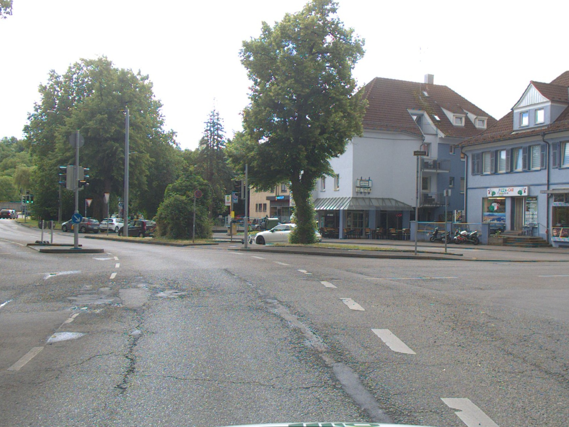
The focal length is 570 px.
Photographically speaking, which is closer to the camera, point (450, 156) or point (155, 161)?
point (450, 156)

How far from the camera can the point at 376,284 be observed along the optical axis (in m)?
13.6

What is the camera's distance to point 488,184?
43002 millimetres

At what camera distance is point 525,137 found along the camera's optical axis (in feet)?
128

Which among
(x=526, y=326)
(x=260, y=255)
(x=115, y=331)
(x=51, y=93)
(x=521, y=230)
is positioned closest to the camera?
(x=115, y=331)

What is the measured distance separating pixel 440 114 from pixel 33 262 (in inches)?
1663

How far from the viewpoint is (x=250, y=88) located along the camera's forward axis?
29888 millimetres

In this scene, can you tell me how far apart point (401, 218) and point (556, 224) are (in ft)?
65.7

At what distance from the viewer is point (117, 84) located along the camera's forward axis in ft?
217

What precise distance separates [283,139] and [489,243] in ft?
56.7

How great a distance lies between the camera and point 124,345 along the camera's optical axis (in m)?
7.08

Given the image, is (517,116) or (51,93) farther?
(51,93)

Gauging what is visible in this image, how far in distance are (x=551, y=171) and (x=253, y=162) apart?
2021 cm

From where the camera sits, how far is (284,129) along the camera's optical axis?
2955 cm

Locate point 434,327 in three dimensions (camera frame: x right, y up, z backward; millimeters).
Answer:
(2151, -1551, -8152)

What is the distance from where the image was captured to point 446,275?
1609 cm

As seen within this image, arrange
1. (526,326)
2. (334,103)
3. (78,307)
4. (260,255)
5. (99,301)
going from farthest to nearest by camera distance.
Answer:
(334,103) > (260,255) > (99,301) > (78,307) > (526,326)

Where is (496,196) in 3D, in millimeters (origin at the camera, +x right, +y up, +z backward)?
(15788, 1177, -42246)

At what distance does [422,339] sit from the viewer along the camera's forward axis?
7.27 metres

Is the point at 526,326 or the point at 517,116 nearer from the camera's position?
the point at 526,326

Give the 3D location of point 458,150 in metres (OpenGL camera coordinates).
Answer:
(15.94, 5.46, -51.91)

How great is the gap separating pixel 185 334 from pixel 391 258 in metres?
16.6

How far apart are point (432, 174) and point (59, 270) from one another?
39.9 m
